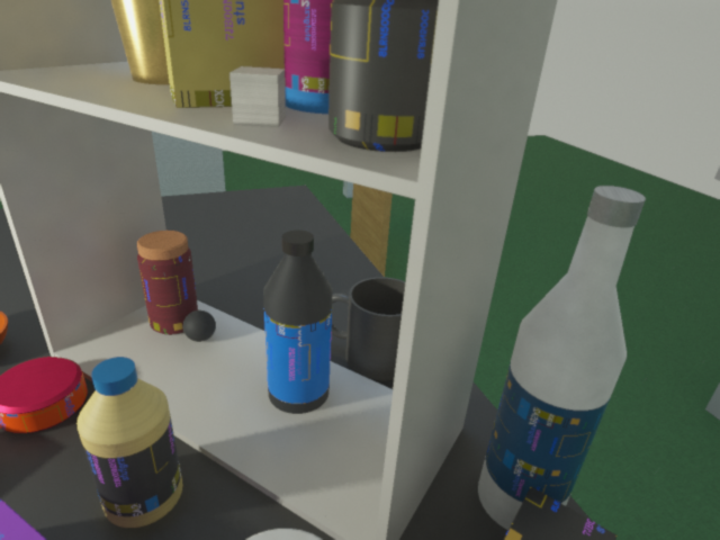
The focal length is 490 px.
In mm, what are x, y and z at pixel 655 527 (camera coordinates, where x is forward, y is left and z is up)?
(1464, -885, -771)

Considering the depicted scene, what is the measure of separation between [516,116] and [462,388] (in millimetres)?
253

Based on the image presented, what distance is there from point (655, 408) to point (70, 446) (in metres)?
2.057

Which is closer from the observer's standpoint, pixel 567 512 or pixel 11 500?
pixel 567 512

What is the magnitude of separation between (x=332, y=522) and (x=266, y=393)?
17.2 centimetres

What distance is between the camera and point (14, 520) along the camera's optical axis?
1.128 ft

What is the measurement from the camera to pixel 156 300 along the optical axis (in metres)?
0.598

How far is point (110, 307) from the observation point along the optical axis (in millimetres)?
637

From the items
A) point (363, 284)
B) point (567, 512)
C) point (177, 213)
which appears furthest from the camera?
point (177, 213)

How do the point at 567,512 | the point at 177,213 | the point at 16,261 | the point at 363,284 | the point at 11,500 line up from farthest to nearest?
the point at 177,213, the point at 16,261, the point at 363,284, the point at 11,500, the point at 567,512

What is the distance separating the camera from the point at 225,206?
3.399ft

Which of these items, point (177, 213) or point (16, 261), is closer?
point (16, 261)

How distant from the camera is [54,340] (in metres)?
0.583

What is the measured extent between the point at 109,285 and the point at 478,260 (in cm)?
48.7

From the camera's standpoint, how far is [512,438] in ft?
1.289

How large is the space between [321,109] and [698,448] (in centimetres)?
199.8

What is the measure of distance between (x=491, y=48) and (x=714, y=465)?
6.562 feet

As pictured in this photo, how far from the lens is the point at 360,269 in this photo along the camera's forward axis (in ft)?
2.718

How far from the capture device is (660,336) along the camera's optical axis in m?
2.338

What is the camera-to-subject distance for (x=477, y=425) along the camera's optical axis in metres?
0.535

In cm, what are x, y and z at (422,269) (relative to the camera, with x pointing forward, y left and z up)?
(25.9, -3.3, 0.0)

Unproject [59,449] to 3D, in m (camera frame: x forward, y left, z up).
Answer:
(0.477, 0.294, -0.175)

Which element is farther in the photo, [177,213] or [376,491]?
[177,213]
